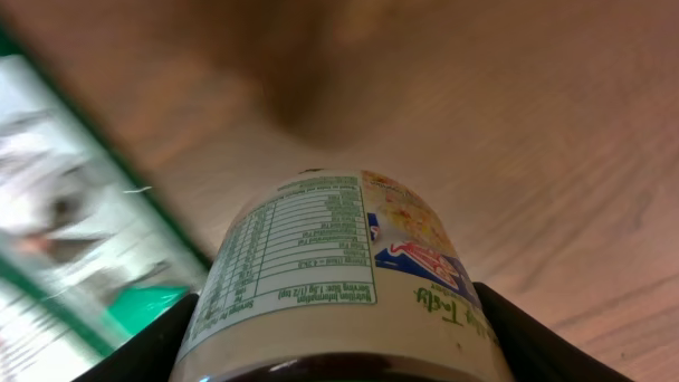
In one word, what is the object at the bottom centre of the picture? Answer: container
Of pixel (568, 169) and pixel (187, 271), which is a longer way from the camera? Answer: Pixel (568, 169)
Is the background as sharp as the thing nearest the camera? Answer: No, the background is much blurrier.
Camera-to-labelled bottle seen at (333, 251) range? Answer: 2.8 inches
What's the 3D distance pixel (324, 231) to pixel (65, 359)? Answer: 7.9 inches
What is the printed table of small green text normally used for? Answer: showing nutrition information
